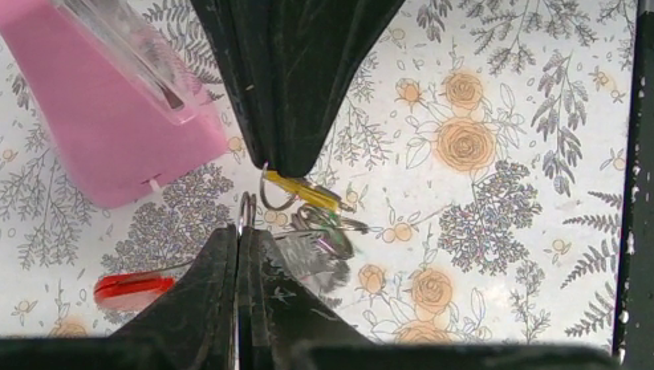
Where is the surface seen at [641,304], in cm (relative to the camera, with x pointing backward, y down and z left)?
(-39.3, 7.6, -19.9)

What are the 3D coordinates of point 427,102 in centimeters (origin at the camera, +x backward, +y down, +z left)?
(-42.8, -6.0, -7.2)

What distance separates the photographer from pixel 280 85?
118mm

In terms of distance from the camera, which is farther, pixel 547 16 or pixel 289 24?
pixel 547 16

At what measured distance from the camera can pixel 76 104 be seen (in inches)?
11.20

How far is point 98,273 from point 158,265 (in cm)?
4.3

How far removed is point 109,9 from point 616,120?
34.9cm

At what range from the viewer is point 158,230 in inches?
15.71

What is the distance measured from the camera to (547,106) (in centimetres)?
42.8

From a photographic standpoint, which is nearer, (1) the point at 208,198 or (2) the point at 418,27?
(1) the point at 208,198

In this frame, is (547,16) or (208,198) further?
(547,16)

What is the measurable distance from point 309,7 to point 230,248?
0.05 meters

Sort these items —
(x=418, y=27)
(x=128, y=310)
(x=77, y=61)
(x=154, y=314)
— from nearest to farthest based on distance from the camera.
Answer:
(x=154, y=314) < (x=77, y=61) < (x=128, y=310) < (x=418, y=27)

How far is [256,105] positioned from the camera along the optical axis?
0.12 meters

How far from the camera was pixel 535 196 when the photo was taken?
41.1cm

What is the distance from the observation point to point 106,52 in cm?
26.9

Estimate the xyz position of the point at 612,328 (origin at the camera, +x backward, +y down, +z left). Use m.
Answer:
(-0.390, 0.091, -0.180)

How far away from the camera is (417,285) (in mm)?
394

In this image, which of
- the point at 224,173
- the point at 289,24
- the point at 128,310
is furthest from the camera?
the point at 224,173

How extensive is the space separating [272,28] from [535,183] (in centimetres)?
34.3

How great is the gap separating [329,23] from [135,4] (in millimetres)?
377

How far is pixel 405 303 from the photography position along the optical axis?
39.0 centimetres

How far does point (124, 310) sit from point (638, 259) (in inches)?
13.62
